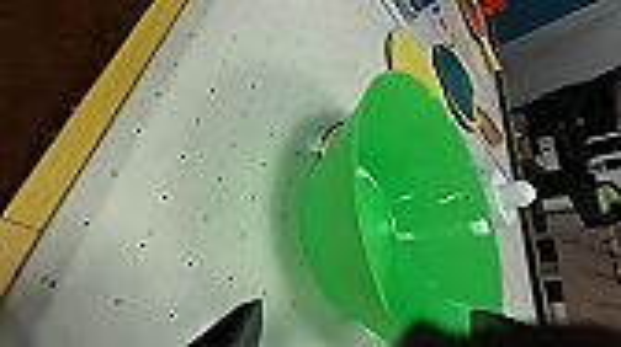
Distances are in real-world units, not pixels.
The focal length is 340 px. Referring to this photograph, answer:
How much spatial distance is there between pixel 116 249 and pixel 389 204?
0.772 ft

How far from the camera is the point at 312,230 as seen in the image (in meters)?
0.22

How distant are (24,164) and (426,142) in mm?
269

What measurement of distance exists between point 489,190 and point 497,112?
0.36 m

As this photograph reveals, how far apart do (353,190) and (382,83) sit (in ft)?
0.29

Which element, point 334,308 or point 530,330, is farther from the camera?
point 334,308

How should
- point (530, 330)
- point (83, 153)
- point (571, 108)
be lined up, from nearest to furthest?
1. point (530, 330)
2. point (83, 153)
3. point (571, 108)

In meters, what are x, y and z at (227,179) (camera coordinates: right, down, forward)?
(-0.050, 0.003, 0.202)

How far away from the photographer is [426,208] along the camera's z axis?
311 mm

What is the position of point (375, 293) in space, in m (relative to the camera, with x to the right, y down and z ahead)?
(0.034, 0.064, 0.178)

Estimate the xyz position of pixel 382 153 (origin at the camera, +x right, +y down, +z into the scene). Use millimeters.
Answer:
(64, -18, 299)

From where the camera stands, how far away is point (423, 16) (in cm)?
57.6

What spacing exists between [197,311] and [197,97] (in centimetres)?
12.1

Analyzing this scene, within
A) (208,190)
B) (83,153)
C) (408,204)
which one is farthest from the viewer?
(408,204)

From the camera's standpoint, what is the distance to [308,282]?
22.9 cm

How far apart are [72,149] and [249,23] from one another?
0.16 meters

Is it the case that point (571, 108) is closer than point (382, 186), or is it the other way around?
point (382, 186)

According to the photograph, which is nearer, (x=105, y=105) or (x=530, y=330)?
(x=530, y=330)

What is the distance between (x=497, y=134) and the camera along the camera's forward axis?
66.3 centimetres

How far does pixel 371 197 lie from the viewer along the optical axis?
0.31m

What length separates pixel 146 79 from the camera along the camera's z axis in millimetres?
181

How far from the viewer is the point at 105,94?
5.89 inches

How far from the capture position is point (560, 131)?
1.76m
